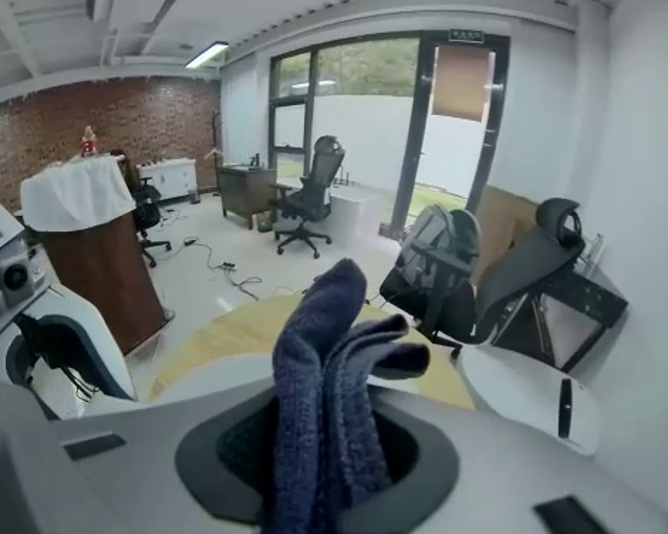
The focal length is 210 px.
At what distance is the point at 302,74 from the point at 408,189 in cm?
243.9

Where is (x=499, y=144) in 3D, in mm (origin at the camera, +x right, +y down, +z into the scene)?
(1592, -1161, 1606)

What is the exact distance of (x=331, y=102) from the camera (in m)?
2.595

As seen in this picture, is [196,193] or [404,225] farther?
[196,193]

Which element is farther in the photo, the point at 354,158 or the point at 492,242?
the point at 354,158

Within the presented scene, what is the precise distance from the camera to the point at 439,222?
2.766 ft

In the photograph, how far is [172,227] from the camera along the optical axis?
7.906 feet

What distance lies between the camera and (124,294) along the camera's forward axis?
28.78 inches

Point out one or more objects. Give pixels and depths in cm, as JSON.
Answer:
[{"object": "dark blue cloth", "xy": [324, 398], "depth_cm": 7.2}]

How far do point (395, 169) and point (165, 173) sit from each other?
147.21 inches

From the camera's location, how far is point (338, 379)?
0.075 m

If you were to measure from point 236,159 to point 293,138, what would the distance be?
134.5 cm

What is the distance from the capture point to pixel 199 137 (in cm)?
339.1

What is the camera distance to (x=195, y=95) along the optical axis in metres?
2.962

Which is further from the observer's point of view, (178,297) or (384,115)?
(384,115)

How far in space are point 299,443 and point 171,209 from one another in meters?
4.156

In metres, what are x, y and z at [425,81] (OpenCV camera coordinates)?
(1.046, -2.044, 1.845)

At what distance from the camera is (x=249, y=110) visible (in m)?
3.050
